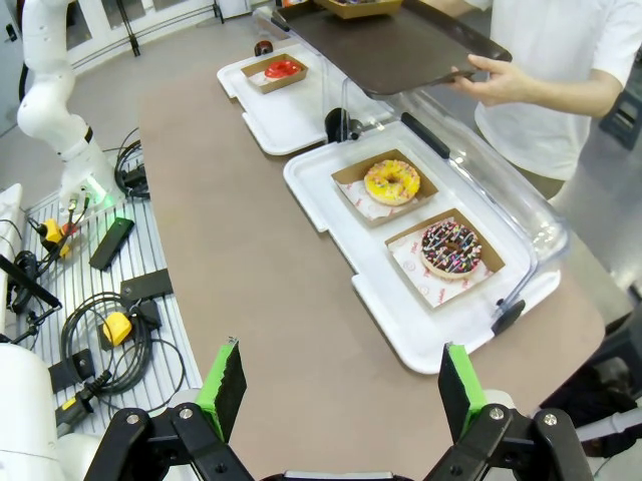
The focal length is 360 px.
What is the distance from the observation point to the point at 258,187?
0.672 metres

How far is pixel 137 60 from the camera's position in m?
3.117

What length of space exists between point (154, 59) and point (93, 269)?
3.209 m

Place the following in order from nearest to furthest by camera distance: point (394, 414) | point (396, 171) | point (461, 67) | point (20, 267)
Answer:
point (394, 414) < point (461, 67) < point (396, 171) < point (20, 267)

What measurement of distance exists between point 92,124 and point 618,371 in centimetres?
362.1

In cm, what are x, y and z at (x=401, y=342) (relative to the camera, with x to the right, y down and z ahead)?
(10.5, 12.2, 46.3)

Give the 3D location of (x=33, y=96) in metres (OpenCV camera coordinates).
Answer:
(-0.632, -0.335, 0.564)

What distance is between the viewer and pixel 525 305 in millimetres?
436

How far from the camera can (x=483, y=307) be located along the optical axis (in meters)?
0.490

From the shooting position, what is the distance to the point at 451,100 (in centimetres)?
222.1

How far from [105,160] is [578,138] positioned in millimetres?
1205

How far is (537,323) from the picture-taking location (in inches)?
19.07

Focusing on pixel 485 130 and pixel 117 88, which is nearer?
pixel 485 130

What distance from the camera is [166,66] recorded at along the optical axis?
2894 mm

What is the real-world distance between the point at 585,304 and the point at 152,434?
63.0 cm

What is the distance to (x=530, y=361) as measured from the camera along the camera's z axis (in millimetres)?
453

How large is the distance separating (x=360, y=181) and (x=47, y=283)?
0.819 metres

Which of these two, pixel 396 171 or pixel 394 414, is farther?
pixel 396 171

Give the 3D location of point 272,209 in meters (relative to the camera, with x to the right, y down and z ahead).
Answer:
(-0.088, -0.070, 0.639)

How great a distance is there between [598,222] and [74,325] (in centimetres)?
231.8

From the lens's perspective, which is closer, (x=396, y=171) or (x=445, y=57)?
(x=445, y=57)

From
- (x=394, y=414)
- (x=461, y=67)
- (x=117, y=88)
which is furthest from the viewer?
(x=117, y=88)

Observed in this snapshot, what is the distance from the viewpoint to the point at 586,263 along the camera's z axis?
1.516m
